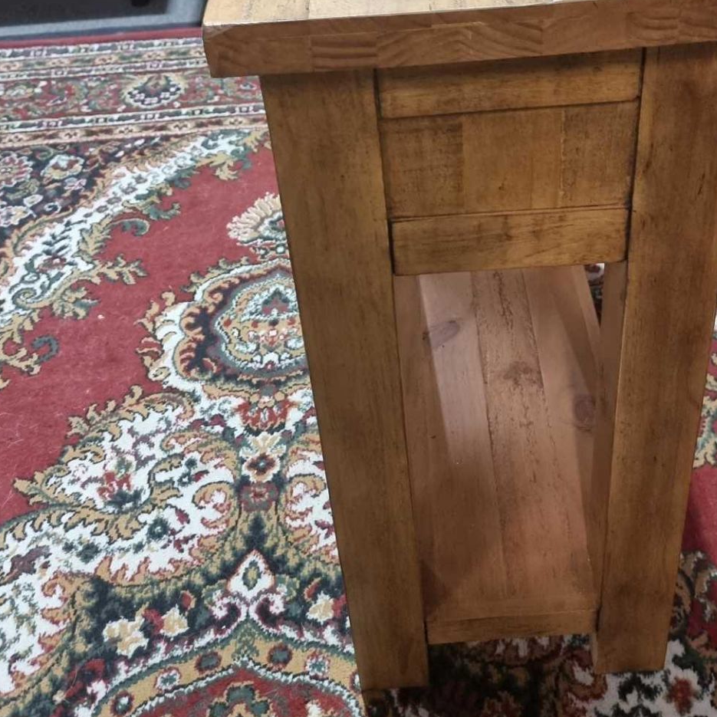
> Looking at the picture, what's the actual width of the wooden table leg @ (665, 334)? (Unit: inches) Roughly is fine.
~4 inches.
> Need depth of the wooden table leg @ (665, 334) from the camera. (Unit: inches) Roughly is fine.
~50 inches.
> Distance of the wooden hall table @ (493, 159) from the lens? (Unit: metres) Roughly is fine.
~1.18 metres.
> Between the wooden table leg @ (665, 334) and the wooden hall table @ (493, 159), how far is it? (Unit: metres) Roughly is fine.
~0.25 metres.
